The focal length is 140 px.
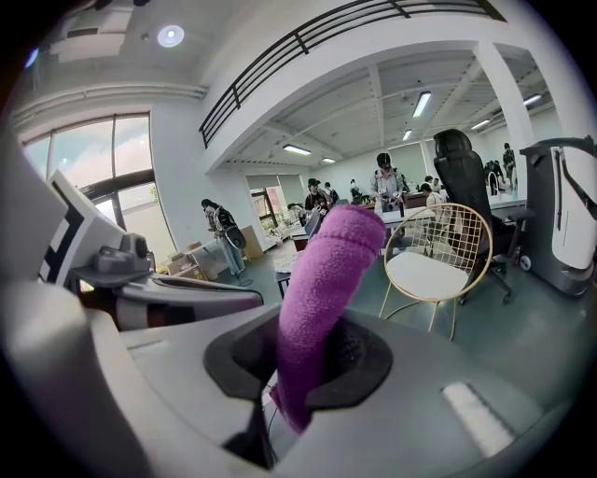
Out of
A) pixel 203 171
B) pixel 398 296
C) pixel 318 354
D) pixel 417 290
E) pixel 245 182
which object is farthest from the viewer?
pixel 245 182

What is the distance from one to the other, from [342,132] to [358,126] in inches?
18.05

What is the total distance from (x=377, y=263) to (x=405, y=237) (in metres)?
0.56

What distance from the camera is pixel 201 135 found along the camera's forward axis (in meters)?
2.66

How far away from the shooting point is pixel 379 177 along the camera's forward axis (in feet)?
5.29

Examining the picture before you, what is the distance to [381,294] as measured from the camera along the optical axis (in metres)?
1.04

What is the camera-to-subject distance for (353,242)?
77 mm

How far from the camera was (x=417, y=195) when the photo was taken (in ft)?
7.88

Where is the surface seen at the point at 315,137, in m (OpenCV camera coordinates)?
(0.379, -2.760, 3.436)

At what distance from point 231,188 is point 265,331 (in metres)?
4.12

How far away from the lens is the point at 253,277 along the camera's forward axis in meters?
2.32

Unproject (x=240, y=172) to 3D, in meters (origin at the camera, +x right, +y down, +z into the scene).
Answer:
(-1.799, -1.874, 3.682)

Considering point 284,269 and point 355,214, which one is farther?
point 284,269

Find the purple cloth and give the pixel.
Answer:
(322, 280)

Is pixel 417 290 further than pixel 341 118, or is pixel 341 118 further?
pixel 341 118

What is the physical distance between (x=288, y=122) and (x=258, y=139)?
771 millimetres

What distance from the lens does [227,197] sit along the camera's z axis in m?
3.37

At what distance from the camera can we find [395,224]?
1.39 meters
